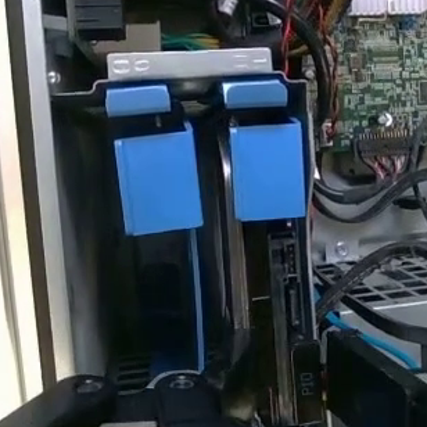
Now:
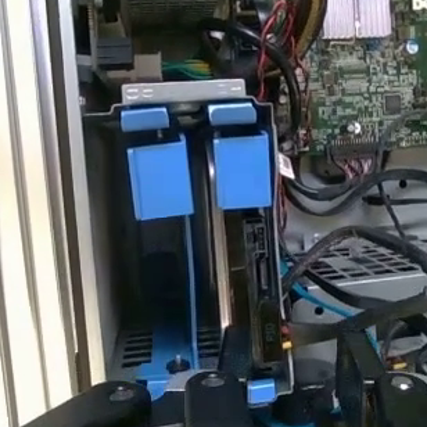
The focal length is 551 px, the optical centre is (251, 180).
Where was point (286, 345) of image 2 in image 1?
[324, 397]
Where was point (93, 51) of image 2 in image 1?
[70, 13]
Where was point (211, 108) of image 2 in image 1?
[226, 87]
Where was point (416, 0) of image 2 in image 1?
out of view
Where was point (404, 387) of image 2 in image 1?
on the gripper
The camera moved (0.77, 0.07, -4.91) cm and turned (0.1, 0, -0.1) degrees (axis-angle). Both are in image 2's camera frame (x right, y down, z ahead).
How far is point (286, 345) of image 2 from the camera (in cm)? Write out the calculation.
Same point in image 1: (324, 397)
Lens distortion: small
Corrected for the turn = (324, 397) rotated by (-0.1, 0, 0.1) degrees = (324, 398)
Parallax in y = 398 - 345 = 53 px
Pixels from centre = 398 - 180 = 218 px
Depth = (focal length · move down - pixels from centre · move ahead) / parallax = (551 · 0.07 - 218 · (-4.91)) / 53 = (38.57 - (-1070.38)) / 53 = 1108.95 / 53 = 20.9 cm
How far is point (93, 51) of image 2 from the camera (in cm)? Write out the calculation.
Same point in image 1: (70, 13)
Lens distortion: small
Corrected for the turn = (70, 13) rotated by (-0.1, 0, 0.1) degrees = (70, 14)
Parallax in y = 14 - 51 = -37 px
Pixels from centre = 14 - 180 = -166 px
Depth = (focal length · move down - pixels from centre · move ahead) / parallax = (551 · 0.07 - (-166) · (-4.91)) / (-37) = (38.57 - 815.06) / (-37) = -776.49 / (-37) = 21.0 cm
